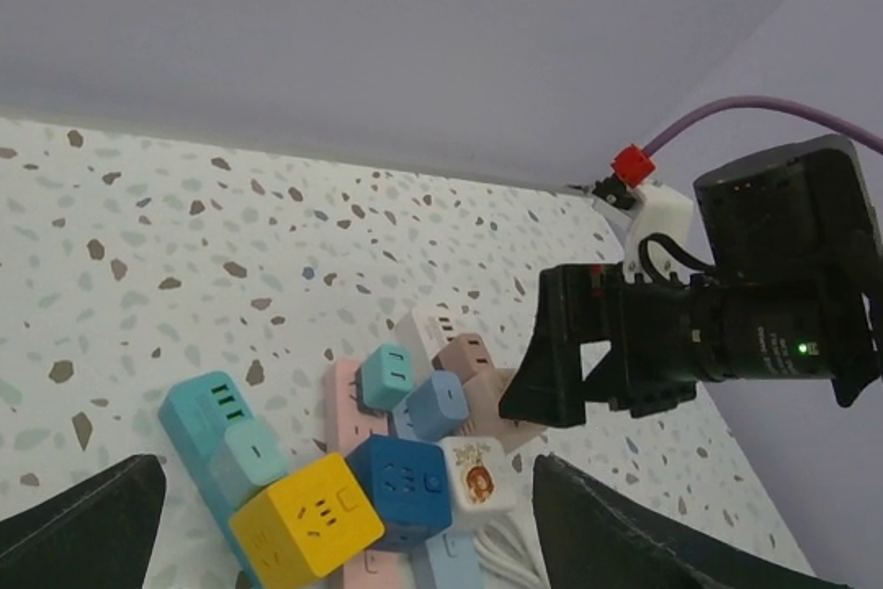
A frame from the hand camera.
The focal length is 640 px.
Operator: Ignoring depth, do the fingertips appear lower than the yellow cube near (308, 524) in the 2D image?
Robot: No
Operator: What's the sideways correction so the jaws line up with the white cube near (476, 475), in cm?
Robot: right: 7.7
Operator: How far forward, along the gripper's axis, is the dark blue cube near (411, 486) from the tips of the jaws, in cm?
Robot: 13.5
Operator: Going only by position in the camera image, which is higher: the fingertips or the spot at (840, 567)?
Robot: The fingertips
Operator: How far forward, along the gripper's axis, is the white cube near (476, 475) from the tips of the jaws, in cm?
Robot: 15.7
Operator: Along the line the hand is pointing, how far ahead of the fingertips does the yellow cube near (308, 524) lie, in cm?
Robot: 9.0
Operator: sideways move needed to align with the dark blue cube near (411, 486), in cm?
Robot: right: 2.9
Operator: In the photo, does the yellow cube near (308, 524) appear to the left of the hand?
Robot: Yes
